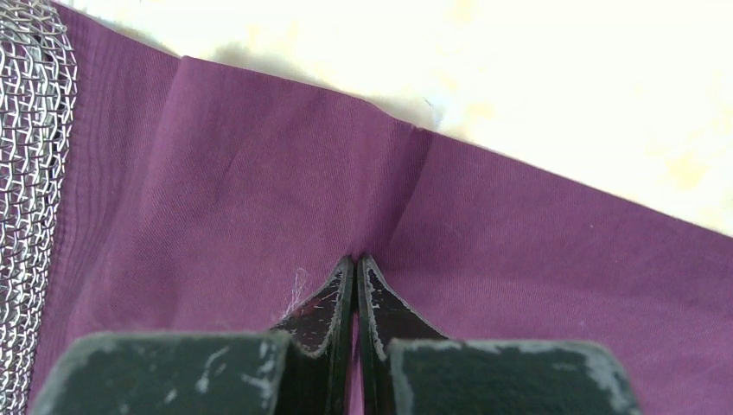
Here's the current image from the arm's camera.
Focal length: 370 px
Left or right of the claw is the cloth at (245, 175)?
left
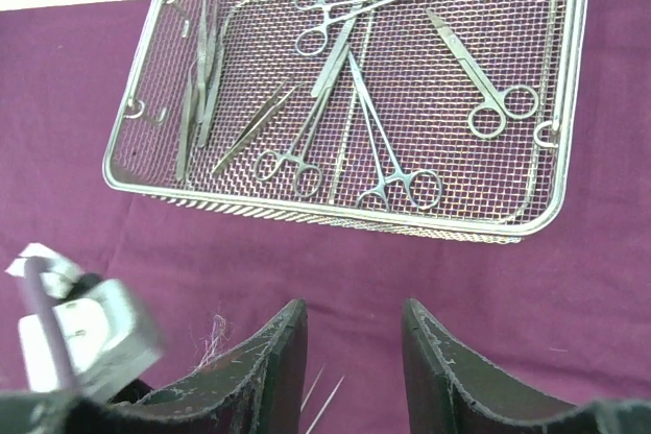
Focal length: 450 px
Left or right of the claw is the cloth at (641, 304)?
right
